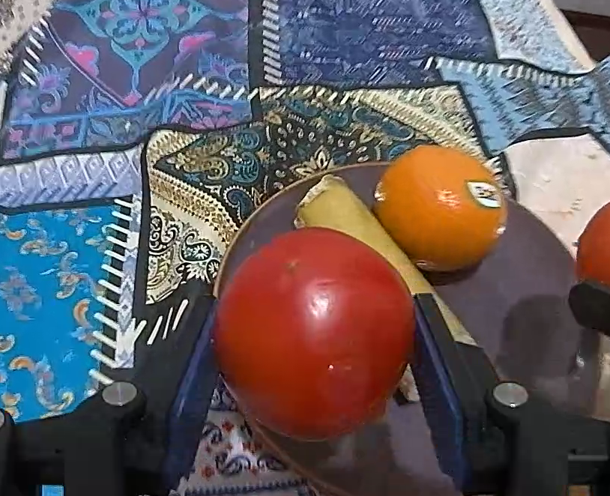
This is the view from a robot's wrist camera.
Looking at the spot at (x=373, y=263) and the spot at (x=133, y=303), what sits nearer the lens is the spot at (x=373, y=263).
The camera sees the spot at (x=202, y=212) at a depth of 9.0 in.
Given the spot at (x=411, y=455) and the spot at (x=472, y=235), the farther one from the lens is the spot at (x=472, y=235).
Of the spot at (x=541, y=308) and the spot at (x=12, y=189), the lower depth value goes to the spot at (x=541, y=308).
